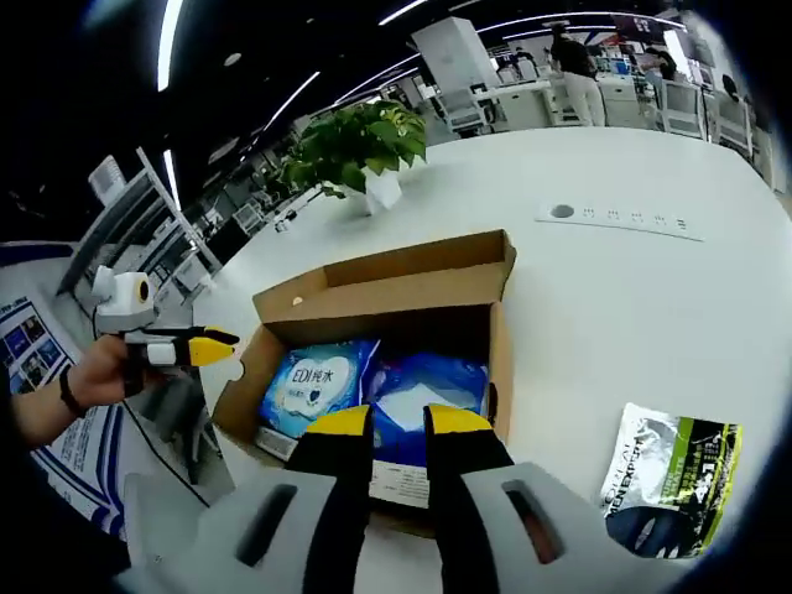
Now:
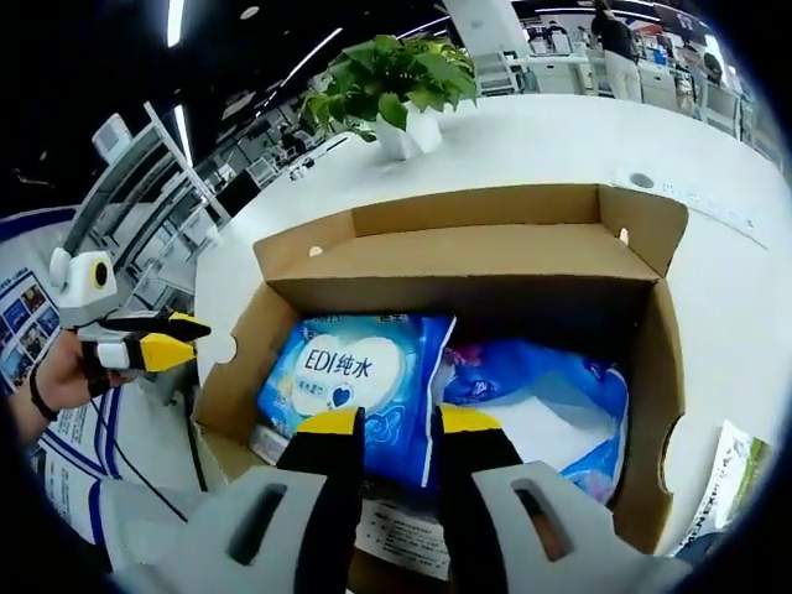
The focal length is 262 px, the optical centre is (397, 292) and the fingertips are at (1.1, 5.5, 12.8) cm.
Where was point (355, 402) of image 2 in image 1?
[323, 398]
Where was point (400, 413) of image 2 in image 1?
[349, 401]
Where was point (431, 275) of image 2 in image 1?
[373, 313]
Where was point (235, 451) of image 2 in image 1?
[245, 445]
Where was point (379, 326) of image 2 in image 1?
[338, 349]
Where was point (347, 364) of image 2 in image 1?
[318, 375]
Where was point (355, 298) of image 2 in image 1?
[324, 333]
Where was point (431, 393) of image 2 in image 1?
[366, 387]
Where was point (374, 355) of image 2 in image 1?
[335, 368]
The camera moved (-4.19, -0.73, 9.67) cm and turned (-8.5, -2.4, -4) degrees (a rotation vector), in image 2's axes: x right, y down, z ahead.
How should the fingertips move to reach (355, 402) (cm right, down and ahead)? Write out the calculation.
In image 1: (323, 398)
Lens distortion: too large to triangulate
Estimated depth ~ 15.3 cm
Right of the camera ~ -2.6 cm
Down from the camera ~ 6.9 cm
Offset = (right, down, depth) - fingertips = (-2.6, 6.9, 15.3) - (1.1, 5.5, 12.8) = (-3.7, 1.4, 2.5) cm
If I closed now, would that point be between the fingertips? no
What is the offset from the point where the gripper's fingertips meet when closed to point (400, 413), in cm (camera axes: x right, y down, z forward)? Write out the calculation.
In image 1: (349, 401)
Lens distortion: small
With the camera's turn undone = (349, 401) rotated by (8.5, 2.4, 4) degrees = (357, 354)
Shift in y = 354 - 413 = -59 px
Pixels from centre = 354 - 292 = 62 px
Depth = (focal length * move down - pixels from centre * move ahead) / shift = (262 * (-0.73) - 62 * 9.67) / (-59) = (-191.26 - 599.54) / (-59) = -790.8 / (-59) = 13.4 cm
Right of the camera ~ 0.2 cm
Down from the camera ~ 6.7 cm
Offset = (right, down, depth) - fingertips = (0.2, 6.7, 13.4) - (1.1, 5.5, 12.8) = (-0.9, 1.2, 0.6) cm
If I closed now, would that point be between the fingertips? maybe
